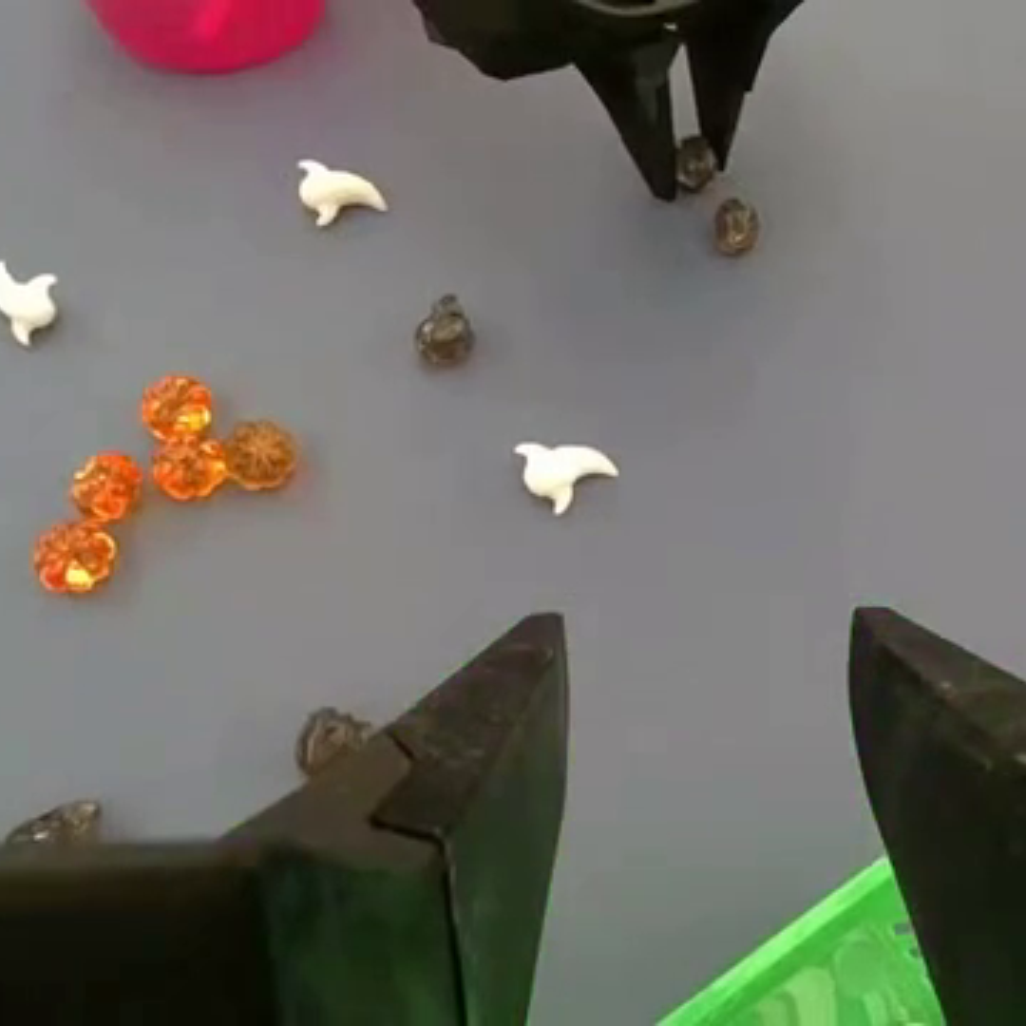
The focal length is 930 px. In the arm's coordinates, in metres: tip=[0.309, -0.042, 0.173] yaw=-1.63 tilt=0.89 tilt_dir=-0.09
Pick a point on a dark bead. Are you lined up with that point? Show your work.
Dark bead: pixel (446, 337)
Spot straight below the gripper: (626, 895)
Offset right in the picture ≈ -0.065 m
Offset up in the picture ≈ 0.180 m
Picture right, in the arm's axes = (cos(yaw), sin(yaw)) = (cos(-1.63), sin(-1.63)) = (-0.059, -0.998)
Picture up, in the arm's axes = (-sin(yaw), cos(yaw)) = (0.998, -0.059)
Move = offset right × picture right + offset up × picture up = -0.065 × (-0.059, -0.998) + 0.180 × (0.998, -0.059) = (0.183, 0.054) m
New position = tip + move = (0.309, -0.042) + (0.183, 0.054) = (0.492, 0.012) m
Length of the move = √(0.183² + 0.054²) = 0.191 m
Lined up (within 0.02 m)? 0.191 ≥ 0.02, so no
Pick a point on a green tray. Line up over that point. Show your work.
Green tray: pixel (833, 973)
Spot straight below the gripper: (626, 895)
Offset right in the picture ≈ 0.052 m
Offset up in the picture ≈ -0.020 m
Picture right, in the arm's axes = (cos(yaw), sin(yaw)) = (cos(-1.63), sin(-1.63)) = (-0.059, -0.998)
Picture up, in the arm's axes = (-sin(yaw), cos(yaw)) = (0.998, -0.059)
Move = offset right × picture right + offset up × picture up = 0.052 × (-0.059, -0.998) + (-0.020) × (0.998, -0.059) = (-0.023, -0.051) m
New position = tip + move = (0.309, -0.042) + (-0.023, -0.051) = (0.286, -0.093) m
Length of the move = √((-0.023)² + (-0.051)²) = 0.056 m
Lined up before the move (within 0.02 m)? 0.056 ≥ 0.02, so no
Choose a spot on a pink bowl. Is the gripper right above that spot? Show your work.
Pink bowl: pixel (206, 41)
Spot straight below the gripper: (626, 895)
Offset right in the picture ≈ -0.177 m
Offset up in the picture ≈ 0.324 m
Picture right, in the arm's axes = (cos(yaw), sin(yaw)) = (cos(-1.63), sin(-1.63)) = (-0.059, -0.998)
Picture up, in the arm's axes = (-sin(yaw), cos(yaw)) = (0.998, -0.059)
Move = offset right × picture right + offset up × picture up = -0.177 × (-0.059, -0.998) + 0.324 × (0.998, -0.059) = (0.334, 0.158) m
New position = tip + move = (0.309, -0.042) + (0.334, 0.158) = (0.643, 0.116) m
Length of the move = √(0.334² + 0.158²) = 0.369 m
Lined up (within 0.02 m)? 0.369 ≥ 0.02, so no
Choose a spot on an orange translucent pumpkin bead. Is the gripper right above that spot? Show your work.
Orange translucent pumpkin bead: pixel (175, 400)
Spot straight below the gripper: (626, 895)
Offset right in the picture ≈ -0.154 m
Offset up in the picture ≈ 0.152 m
Picture right, in the arm's axes = (cos(yaw), sin(yaw)) = (cos(-1.63), sin(-1.63)) = (-0.059, -0.998)
Picture up, in the arm's axes = (-sin(yaw), cos(yaw)) = (0.998, -0.059)
Move = offset right × picture right + offset up × picture up = -0.154 × (-0.059, -0.998) + 0.152 × (0.998, -0.059) = (0.161, 0.145) m
New position = tip + move = (0.309, -0.042) + (0.161, 0.145) = (0.470, 0.103) m
Length of the move = √(0.161² + 0.145²) = 0.217 m
Lined up (within 0.02 m)? 0.217 ≥ 0.02, so no
